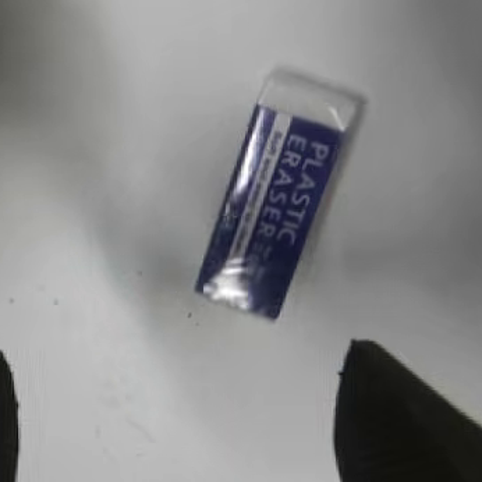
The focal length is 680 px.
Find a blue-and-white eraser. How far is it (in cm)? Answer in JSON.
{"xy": [302, 119], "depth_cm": 13.2}
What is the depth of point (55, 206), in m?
0.153
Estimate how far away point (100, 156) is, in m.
0.149
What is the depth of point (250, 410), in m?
0.160
